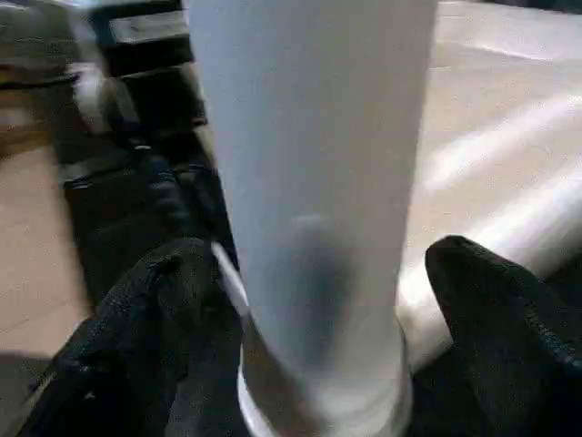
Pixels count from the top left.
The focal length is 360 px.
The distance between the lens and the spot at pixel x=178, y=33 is 7.8 inches.
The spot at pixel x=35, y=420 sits 2.1 inches from the camera.
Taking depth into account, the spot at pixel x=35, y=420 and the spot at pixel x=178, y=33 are 7.9 inches apart.
